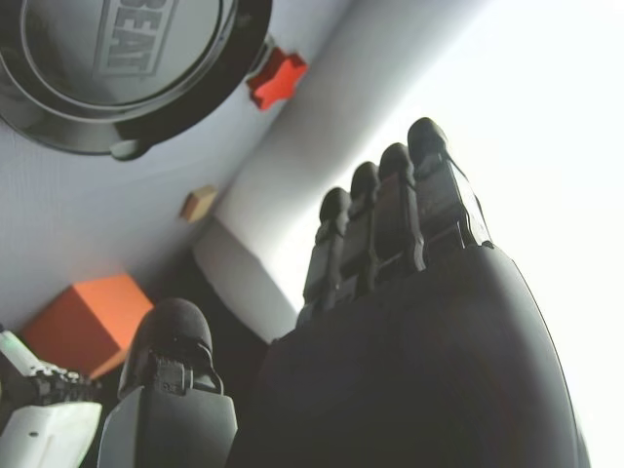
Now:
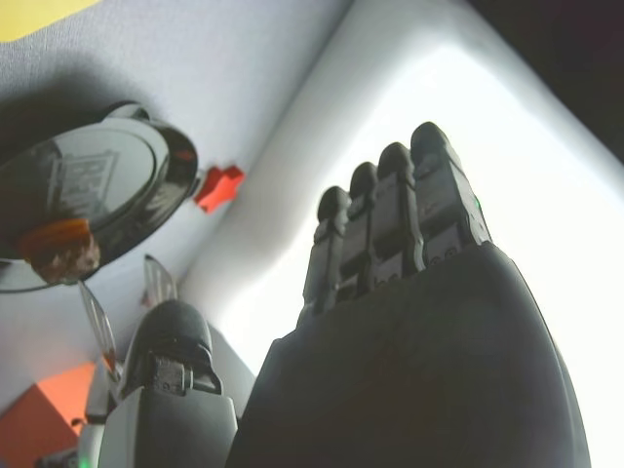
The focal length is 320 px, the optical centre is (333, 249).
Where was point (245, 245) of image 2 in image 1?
[293, 161]
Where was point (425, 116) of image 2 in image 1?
[538, 0]
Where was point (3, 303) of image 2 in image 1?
[43, 175]
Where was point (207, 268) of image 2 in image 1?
[249, 186]
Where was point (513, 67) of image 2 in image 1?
out of view
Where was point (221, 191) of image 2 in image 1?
[280, 83]
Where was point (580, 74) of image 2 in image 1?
out of view
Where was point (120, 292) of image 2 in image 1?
[162, 195]
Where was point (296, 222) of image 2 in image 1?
[355, 136]
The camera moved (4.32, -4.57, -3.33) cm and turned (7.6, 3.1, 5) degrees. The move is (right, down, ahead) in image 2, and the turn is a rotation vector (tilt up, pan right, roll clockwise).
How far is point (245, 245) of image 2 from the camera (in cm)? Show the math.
Match in image 1: (293, 161)
Lens distortion: small
Without the rotation = (293, 161) rotated by (-7.6, -3.1, -5) degrees = (271, 209)
Parallax in y = 209 − 245 = -36 px
Pixels from centre = 209 − 249 = -40 px
Depth = (focal length × move down − pixels from centre × move ahead) ÷ parallax = (320 × (-4.57) − (-40) × (-3.33)) ÷ (-36) = (-1462.4 − 133.2) ÷ (-36) = -1595.6 ÷ (-36) = 44.3 cm
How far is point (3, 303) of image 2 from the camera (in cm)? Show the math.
Match in image 1: (43, 175)
Lens distortion: too large to triangulate
Depth by eye ≈ 23.7 cm
